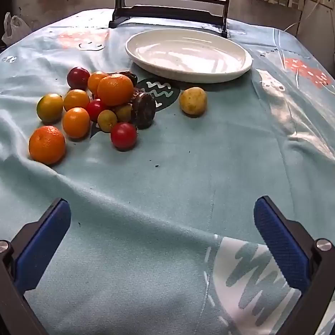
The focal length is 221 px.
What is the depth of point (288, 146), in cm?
25.8
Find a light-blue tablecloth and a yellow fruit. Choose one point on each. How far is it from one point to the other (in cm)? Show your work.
Light-blue tablecloth: at (237, 153), depth ≈ 25.1 cm
Yellow fruit: at (193, 101), depth ≈ 28.9 cm
Offset across the image ≈ 8.2 cm
Depth offset = 28.9 - 25.1 = 3.8 cm
Total distance = √(offset across the image² + depth offset²) = √(8.2² + 3.8²) = 9.0 cm
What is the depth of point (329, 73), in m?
1.120
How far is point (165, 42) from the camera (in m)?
0.490
